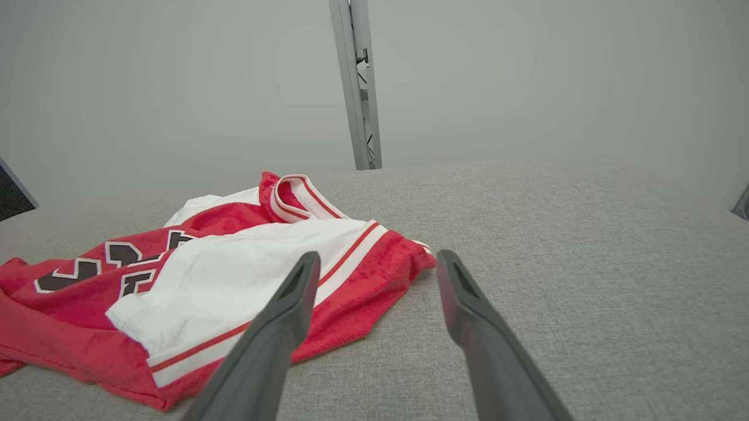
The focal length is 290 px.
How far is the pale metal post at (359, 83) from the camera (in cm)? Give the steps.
Physical span: about 6.6 cm
Endpoints: (342, 85), (373, 82)
Span in the image = sqrt((373 - 342)^2 + (85 - 82)^2) = 31 px
Depth = focal length * physical span / span in the image = 290 * 6.6 / 31 = 61.7 cm
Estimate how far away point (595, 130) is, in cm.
60.6
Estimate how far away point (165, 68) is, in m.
0.587
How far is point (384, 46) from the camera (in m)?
0.565
